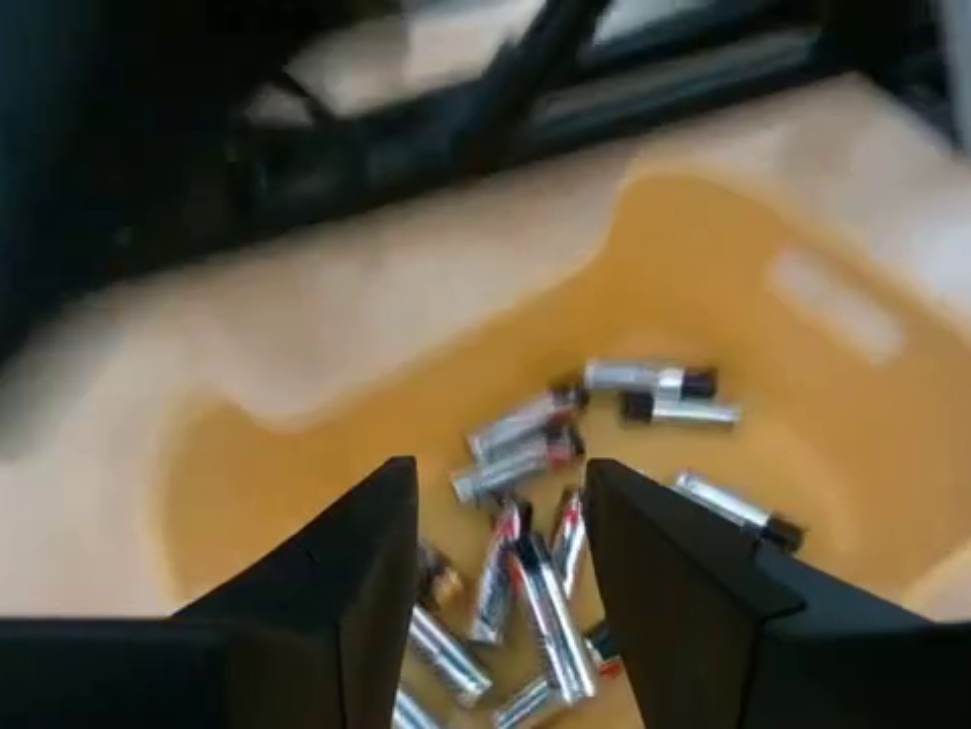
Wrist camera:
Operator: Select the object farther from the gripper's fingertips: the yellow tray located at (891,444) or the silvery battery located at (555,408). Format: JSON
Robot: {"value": "yellow tray"}
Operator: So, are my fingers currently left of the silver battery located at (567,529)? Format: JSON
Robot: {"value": true}
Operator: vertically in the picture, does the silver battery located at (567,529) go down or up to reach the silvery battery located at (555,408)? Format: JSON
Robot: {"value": "up"}
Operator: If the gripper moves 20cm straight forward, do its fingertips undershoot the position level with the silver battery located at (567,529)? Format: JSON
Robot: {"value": false}
